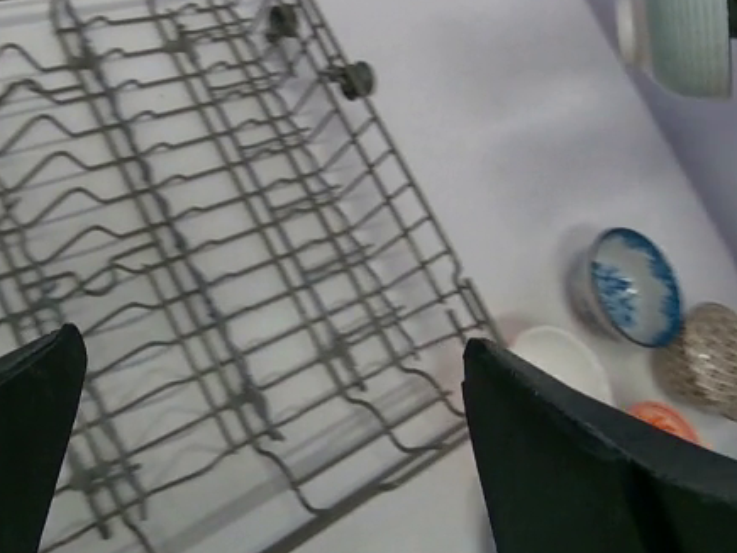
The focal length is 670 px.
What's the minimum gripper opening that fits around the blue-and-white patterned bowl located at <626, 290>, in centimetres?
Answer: 11.6
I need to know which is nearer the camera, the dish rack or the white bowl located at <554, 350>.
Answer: dish rack
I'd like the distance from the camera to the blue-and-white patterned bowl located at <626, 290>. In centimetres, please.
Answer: 66.9
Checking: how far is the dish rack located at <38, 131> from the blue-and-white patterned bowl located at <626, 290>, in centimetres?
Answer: 56.9
